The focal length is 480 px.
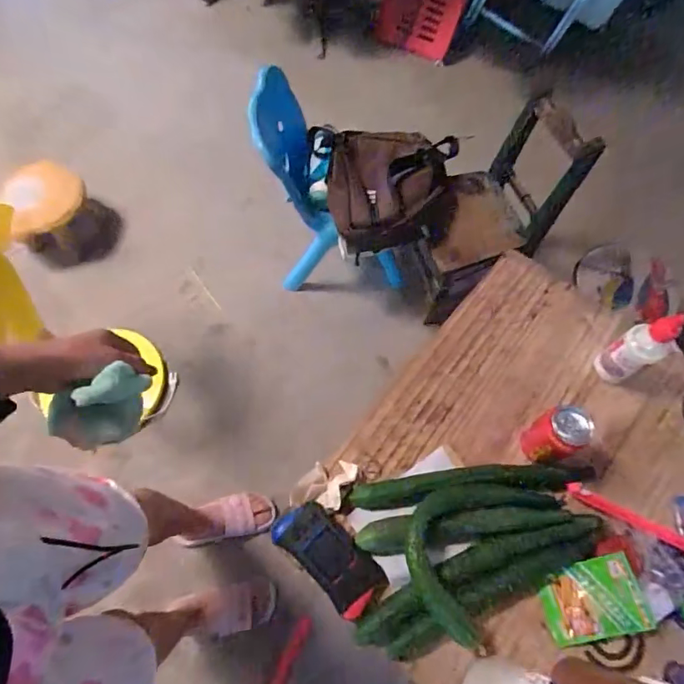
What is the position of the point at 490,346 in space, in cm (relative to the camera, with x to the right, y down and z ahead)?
(25.2, 0.8, 81.5)

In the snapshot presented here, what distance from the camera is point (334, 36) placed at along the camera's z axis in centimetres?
209.5

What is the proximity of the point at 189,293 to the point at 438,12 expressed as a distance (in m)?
1.529

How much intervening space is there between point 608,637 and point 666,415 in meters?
0.344

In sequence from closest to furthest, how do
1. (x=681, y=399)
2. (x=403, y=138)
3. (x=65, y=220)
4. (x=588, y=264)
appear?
(x=681, y=399) → (x=403, y=138) → (x=588, y=264) → (x=65, y=220)

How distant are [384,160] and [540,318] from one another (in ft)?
2.001

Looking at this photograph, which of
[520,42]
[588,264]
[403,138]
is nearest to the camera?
[403,138]

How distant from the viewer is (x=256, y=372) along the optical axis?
1.493 metres

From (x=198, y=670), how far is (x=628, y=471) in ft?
3.946

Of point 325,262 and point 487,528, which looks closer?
point 487,528

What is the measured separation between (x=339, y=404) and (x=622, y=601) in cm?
95.0

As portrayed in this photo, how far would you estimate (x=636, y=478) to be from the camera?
2.337 feet

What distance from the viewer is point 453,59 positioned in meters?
2.085

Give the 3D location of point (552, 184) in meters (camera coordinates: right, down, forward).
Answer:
(0.496, -0.370, 1.134)

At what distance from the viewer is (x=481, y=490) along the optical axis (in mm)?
683

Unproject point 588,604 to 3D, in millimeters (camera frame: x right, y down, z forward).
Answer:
(329, 351, 643)

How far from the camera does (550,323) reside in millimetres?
835

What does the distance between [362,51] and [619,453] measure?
202.9cm

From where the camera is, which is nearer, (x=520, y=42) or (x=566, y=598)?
(x=566, y=598)

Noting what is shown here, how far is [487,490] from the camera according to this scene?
68.3cm

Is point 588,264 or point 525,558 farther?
point 588,264

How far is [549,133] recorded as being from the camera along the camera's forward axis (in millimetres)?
1115

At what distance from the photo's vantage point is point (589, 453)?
2.351ft
